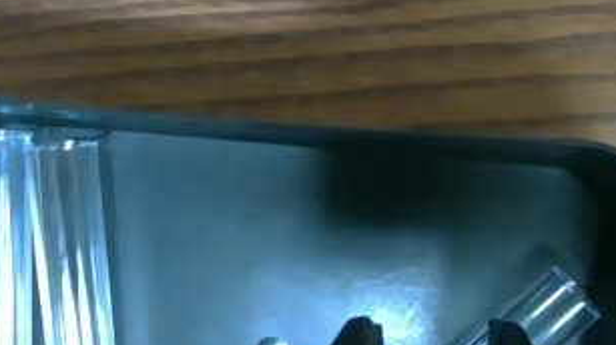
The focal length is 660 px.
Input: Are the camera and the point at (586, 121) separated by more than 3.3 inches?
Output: Yes
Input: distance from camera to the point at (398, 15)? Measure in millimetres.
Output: 166 millimetres.
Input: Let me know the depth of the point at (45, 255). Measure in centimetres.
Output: Approximately 18.9 centimetres.
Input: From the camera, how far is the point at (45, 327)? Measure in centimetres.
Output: About 19.1 centimetres.
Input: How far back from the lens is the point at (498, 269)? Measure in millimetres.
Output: 167 millimetres.
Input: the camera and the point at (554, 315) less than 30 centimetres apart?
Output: Yes
